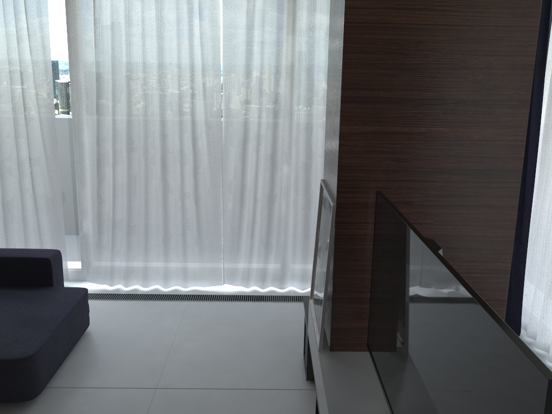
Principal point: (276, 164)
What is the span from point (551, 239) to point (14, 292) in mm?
3475

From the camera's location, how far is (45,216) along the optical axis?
3.85 m

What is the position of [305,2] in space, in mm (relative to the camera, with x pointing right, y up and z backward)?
(221, 1195, -3521)

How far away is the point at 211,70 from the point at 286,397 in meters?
2.30

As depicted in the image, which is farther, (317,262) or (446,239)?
(317,262)

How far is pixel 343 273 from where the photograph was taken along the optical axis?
6.95 ft

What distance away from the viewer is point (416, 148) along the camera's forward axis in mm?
2018

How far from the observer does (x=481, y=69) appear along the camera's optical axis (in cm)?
196

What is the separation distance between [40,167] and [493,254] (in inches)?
131

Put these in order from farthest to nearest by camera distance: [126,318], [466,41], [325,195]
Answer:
[126,318] > [325,195] > [466,41]

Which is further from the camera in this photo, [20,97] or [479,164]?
[20,97]

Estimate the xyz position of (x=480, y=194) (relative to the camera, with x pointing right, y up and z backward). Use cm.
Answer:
(88, -13, -206)

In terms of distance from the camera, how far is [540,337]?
10.2 feet

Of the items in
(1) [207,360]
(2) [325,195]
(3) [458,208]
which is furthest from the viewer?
(1) [207,360]

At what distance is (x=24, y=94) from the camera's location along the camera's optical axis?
362 centimetres

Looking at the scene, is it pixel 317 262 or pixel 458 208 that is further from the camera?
pixel 317 262

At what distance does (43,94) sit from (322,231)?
2557 millimetres

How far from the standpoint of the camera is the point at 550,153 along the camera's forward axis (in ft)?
9.92

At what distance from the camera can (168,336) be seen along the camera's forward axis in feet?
10.6

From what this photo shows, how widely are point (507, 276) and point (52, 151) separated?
3291 mm

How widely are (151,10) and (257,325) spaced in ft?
7.97

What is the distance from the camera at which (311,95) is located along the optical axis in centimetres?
360

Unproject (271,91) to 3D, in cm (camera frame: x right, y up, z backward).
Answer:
(-3, 56, -364)
